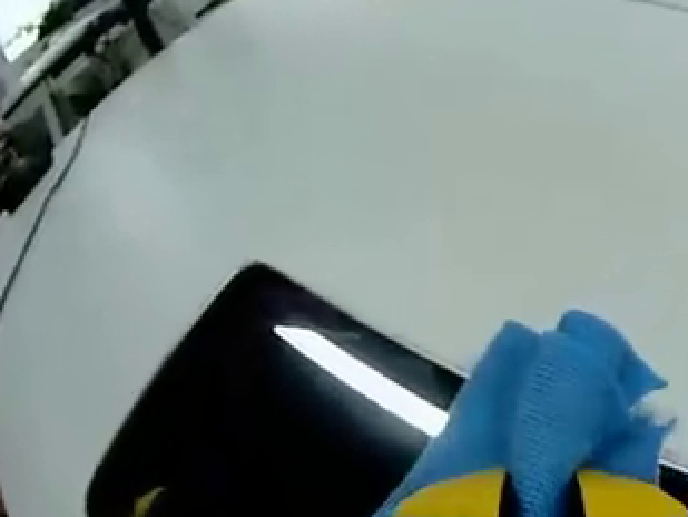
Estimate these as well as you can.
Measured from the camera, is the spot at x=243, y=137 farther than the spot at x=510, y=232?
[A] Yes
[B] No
[A]
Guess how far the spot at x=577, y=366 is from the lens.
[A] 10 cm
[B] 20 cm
[A]
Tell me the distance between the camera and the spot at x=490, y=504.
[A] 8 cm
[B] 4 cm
[A]
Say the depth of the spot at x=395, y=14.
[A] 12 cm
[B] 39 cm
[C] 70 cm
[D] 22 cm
[B]
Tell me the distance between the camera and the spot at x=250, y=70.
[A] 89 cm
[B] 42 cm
[B]
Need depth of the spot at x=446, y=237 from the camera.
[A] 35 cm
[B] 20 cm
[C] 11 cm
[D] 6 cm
[B]
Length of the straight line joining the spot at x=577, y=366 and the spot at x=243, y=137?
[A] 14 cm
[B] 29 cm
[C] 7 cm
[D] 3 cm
[B]
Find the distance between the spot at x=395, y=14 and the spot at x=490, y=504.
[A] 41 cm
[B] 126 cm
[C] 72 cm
[A]
